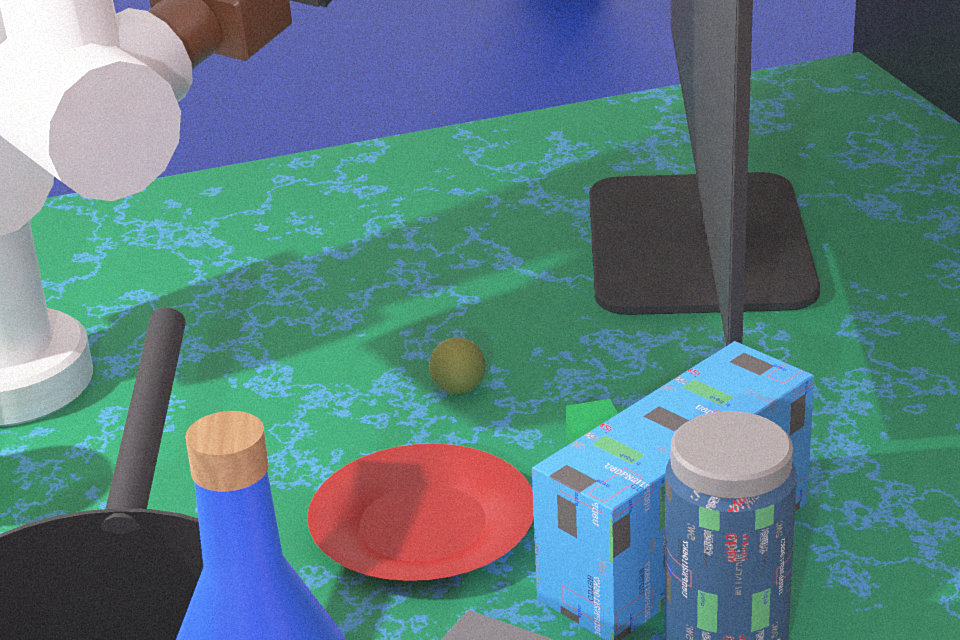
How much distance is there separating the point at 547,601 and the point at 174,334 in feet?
0.90

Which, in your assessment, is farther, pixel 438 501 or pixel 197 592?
pixel 438 501

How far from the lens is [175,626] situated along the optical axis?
997 mm

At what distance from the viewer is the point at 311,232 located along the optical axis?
1.48m

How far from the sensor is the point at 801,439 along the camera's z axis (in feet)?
3.60

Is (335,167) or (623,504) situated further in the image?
(335,167)

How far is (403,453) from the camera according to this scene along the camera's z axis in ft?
3.86

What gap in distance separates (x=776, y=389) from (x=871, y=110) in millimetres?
642

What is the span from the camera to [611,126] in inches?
64.44

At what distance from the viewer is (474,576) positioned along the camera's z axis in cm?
108.4

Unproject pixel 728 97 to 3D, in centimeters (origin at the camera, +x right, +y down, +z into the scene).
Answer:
(15.2, -13.6, 109.4)

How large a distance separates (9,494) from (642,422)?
0.43 metres

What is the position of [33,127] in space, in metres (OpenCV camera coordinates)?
(-0.268, -0.115, 1.074)

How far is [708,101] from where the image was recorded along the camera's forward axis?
4.076 feet

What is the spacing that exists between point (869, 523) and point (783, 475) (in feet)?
0.64

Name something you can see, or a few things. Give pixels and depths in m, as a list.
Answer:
- plate (421, 512): 1.136 m
- monitor (666, 211): 1.464 m

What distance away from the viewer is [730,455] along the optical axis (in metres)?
0.94

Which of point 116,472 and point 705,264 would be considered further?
point 705,264
